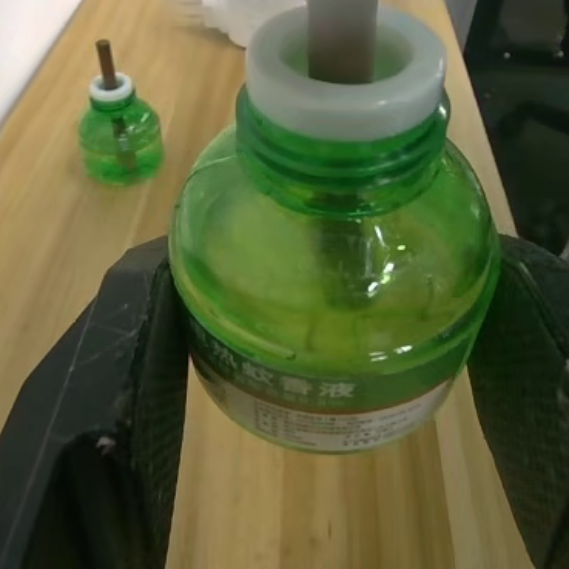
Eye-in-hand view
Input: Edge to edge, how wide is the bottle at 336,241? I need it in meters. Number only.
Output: 0.040
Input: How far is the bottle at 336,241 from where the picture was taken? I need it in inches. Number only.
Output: 2.7
